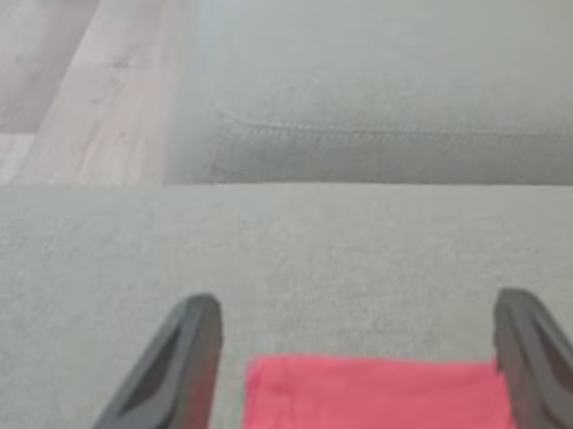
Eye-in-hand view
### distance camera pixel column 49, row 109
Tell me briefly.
Depth: 1.341 meters.

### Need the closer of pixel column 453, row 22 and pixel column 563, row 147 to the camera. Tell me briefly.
Going with pixel column 563, row 147.

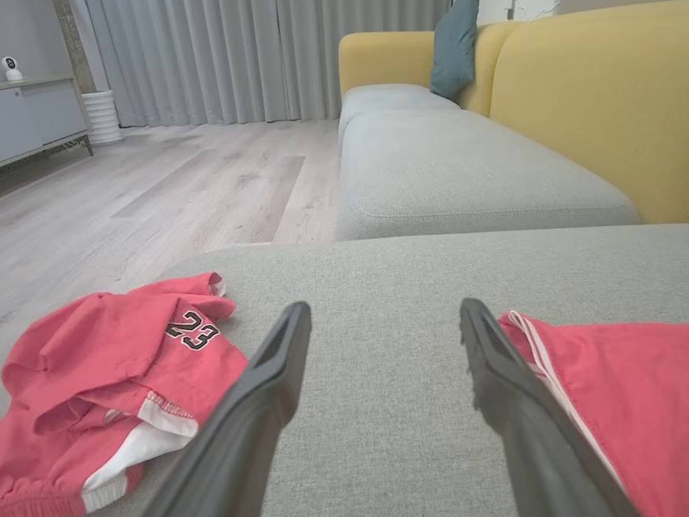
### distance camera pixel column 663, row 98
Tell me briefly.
Depth: 0.644 meters.

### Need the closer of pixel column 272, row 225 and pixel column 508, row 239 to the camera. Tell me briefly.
Going with pixel column 508, row 239.

